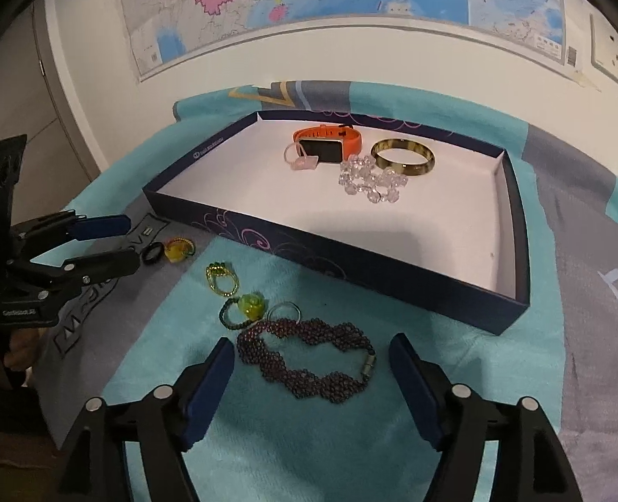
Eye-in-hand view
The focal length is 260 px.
Q1. Determine the distance from the spot at 485,222 to the spot at 203,145.
a: 50.4 cm
b: 15.5 cm
c: 91.0 cm
d: 27.9 cm
A1. d: 27.9 cm

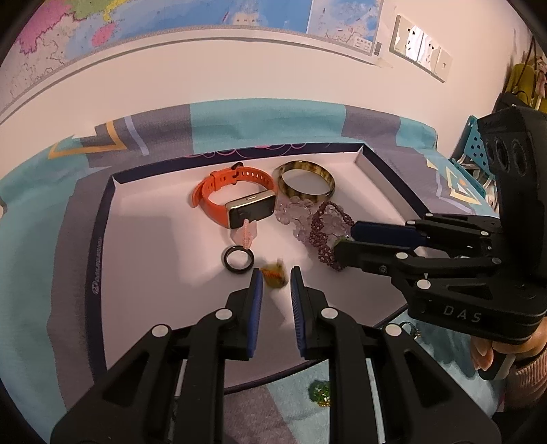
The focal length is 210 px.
Q2. Determine the distance from the spot at 254,167 to the spot at 298,272.
a: 13.1 cm
b: 8.2 cm
A2. a: 13.1 cm

